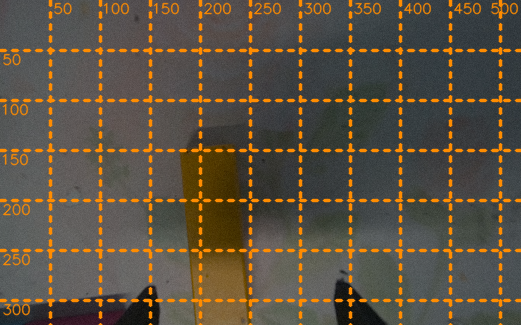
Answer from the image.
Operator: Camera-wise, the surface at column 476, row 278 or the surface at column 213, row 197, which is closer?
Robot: surface at column 213, row 197
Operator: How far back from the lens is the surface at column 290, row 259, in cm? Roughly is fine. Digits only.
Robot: 15
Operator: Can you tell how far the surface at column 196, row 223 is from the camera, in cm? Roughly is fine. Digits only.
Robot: 14
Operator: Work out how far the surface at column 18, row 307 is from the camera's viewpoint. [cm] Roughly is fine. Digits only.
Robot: 15
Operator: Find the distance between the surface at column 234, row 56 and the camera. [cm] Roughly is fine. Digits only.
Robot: 15
